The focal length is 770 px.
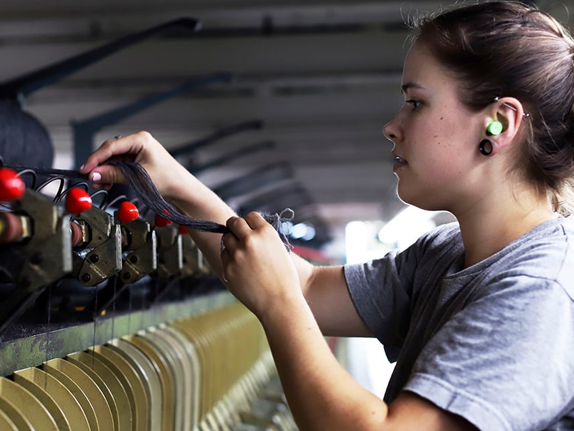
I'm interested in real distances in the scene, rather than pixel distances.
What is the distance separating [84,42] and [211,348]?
206cm

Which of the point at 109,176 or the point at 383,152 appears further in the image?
the point at 383,152

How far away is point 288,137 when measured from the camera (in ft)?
22.3

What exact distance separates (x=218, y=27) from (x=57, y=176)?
8.55ft

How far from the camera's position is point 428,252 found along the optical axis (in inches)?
63.5

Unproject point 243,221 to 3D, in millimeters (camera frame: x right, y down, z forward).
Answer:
(-71, 10, 1262)

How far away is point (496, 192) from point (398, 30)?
2.82 m

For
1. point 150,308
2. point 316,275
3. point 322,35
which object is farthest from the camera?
point 322,35

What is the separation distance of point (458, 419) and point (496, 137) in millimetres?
494

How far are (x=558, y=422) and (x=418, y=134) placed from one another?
1.65 ft

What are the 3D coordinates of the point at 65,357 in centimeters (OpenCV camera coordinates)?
(-41, 26, 143)

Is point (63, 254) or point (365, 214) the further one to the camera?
point (365, 214)

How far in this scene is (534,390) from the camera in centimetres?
104

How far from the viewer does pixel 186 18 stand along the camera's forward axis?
2.51 m

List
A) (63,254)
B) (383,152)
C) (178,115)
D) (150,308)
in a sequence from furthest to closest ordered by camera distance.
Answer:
(383,152), (178,115), (150,308), (63,254)

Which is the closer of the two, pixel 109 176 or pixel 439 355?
pixel 439 355

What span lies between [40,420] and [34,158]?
1307 millimetres

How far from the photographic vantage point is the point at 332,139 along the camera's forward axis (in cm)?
706

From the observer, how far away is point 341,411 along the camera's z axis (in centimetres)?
105

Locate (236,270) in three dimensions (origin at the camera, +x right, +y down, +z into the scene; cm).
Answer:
(-8, 9, 124)

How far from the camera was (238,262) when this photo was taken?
1237mm

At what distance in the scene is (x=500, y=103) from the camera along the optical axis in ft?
4.24

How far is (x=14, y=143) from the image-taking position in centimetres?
215
